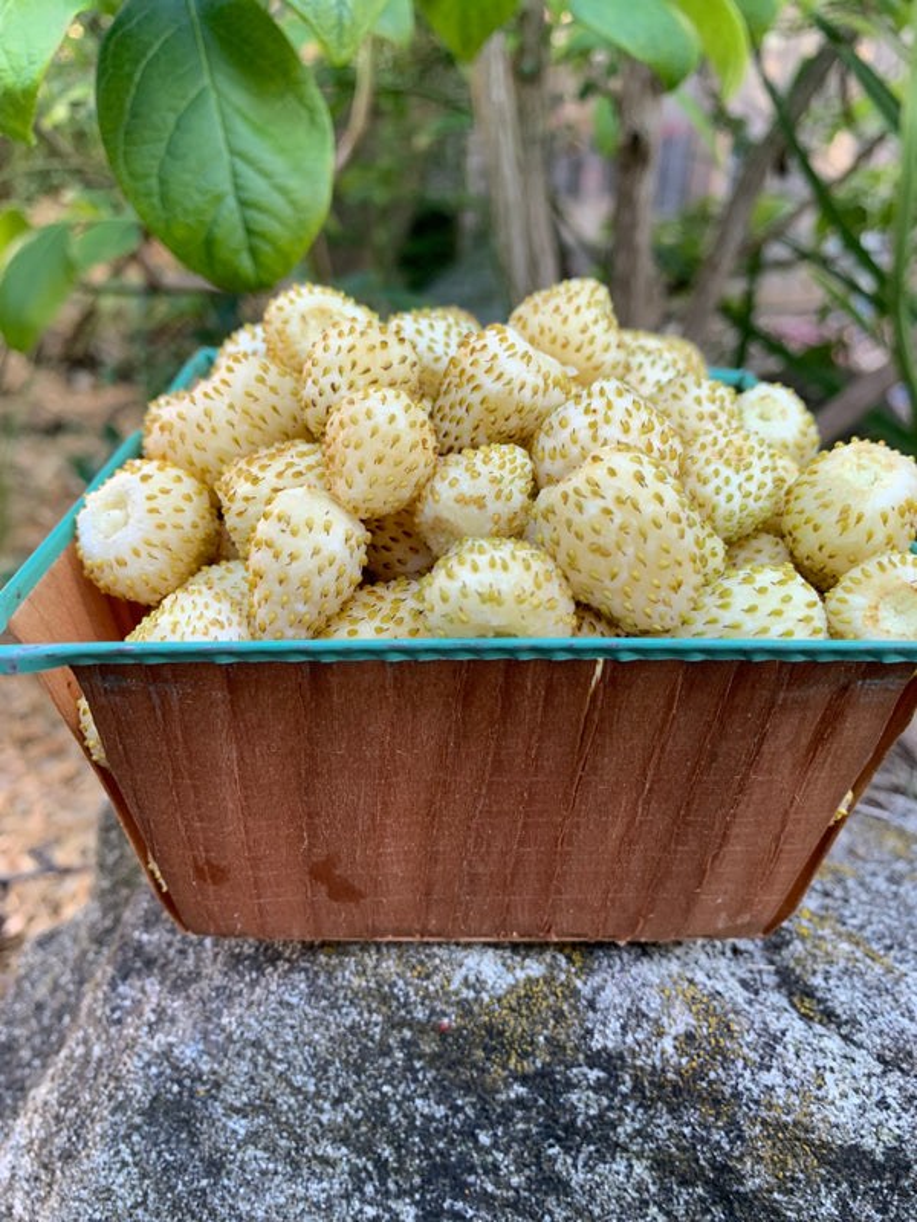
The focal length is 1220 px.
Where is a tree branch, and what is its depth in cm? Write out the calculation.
Location: (746, 202)
Edge pixels: (685, 333), (823, 46)
Size in the image = sqrt((823 - 685)^2 + (333 - 46)^2) = 318 px
True size ≈ 21.2 cm
Depth = focal length * true size / size in the image = 1220 * 21.2 / 318 = 81.3 cm
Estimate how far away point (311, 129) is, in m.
0.504
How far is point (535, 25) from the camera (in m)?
0.757
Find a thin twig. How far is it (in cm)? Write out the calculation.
Location: (358, 106)
Edge pixels: (338, 173), (372, 40)
Size in the image = sqrt((372 - 338)^2 + (173 - 40)^2) = 137 px
True size ≈ 8.2 cm
Depth = focal length * true size / size in the image = 1220 * 8.2 / 137 = 73.0 cm
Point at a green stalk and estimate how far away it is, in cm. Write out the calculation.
Location: (823, 191)
Edge pixels: (760, 74), (881, 292)
Size in the image = sqrt((881 - 760)^2 + (292 - 74)^2) = 249 px
True size ≈ 14.2 cm
Depth = focal length * true size / size in the image = 1220 * 14.2 / 249 = 69.6 cm
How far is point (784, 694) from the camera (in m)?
0.441
